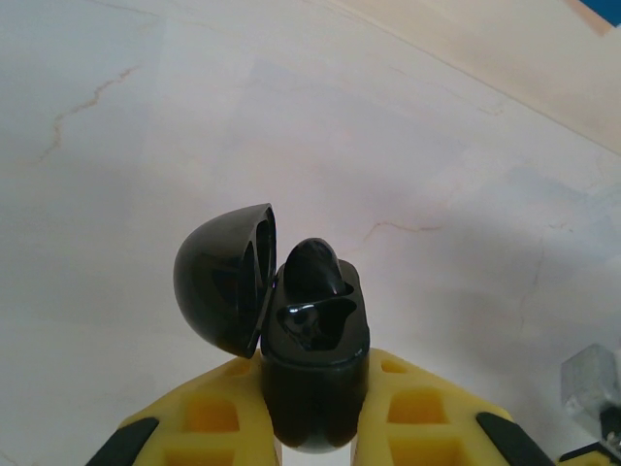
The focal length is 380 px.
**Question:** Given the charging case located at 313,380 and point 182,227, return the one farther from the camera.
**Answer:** Point 182,227

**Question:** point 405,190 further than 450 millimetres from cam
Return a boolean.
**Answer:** False

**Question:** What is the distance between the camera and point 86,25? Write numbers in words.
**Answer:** Two hundred sixty millimetres

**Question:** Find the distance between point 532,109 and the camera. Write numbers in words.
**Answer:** Six hundred twenty-four millimetres

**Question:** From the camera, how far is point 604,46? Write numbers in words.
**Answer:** Five hundred thirty-three millimetres

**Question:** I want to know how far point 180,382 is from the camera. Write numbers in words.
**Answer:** One hundred eighty-six millimetres

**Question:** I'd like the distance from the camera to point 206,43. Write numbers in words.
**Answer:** Three hundred nine millimetres

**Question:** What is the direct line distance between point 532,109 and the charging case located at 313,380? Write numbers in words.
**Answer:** Seven hundred five millimetres

